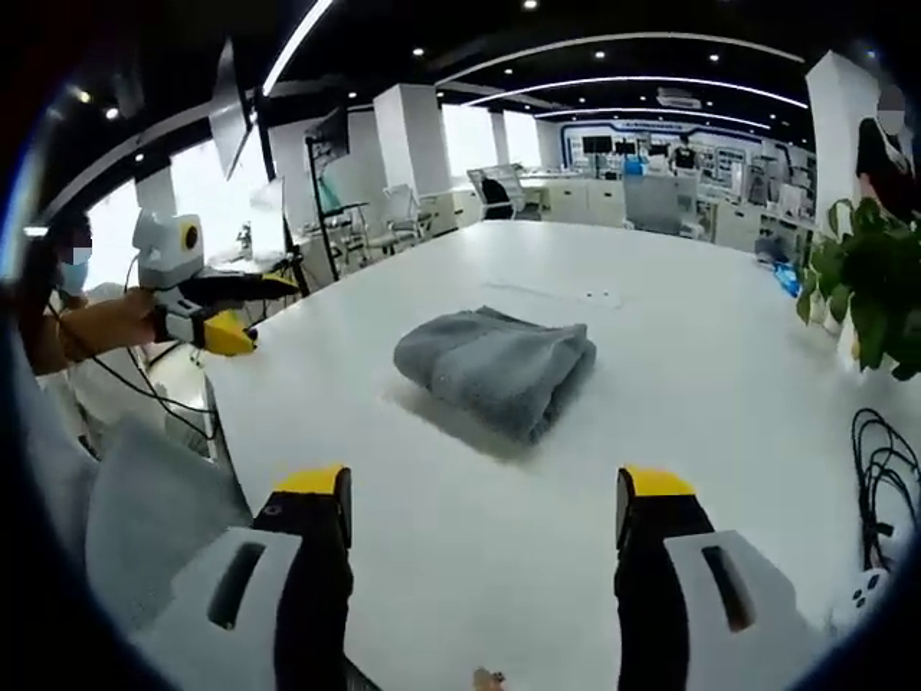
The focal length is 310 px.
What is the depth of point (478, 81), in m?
4.059
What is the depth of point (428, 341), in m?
0.349
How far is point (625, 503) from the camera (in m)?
0.079
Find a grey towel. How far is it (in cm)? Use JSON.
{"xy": [510, 370], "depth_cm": 29.4}
